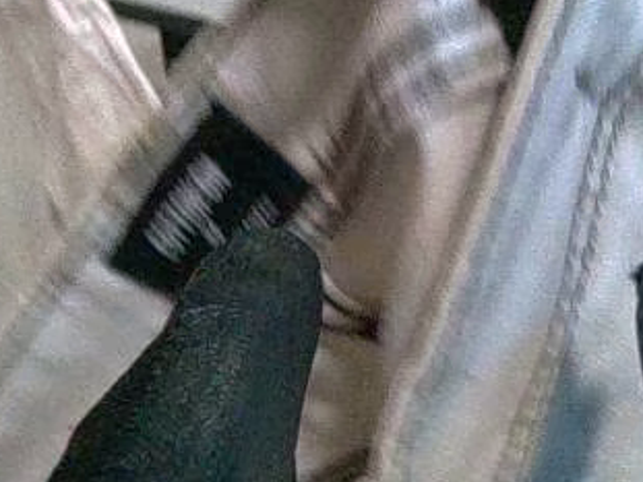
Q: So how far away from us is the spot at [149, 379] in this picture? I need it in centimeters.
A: 7 cm.
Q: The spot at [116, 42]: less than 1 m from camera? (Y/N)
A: Y.
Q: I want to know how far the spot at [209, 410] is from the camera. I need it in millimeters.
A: 68 mm.
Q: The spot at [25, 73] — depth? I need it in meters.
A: 0.55 m.
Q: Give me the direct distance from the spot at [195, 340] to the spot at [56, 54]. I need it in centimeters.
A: 51 cm.
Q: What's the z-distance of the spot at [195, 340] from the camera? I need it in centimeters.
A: 8 cm.
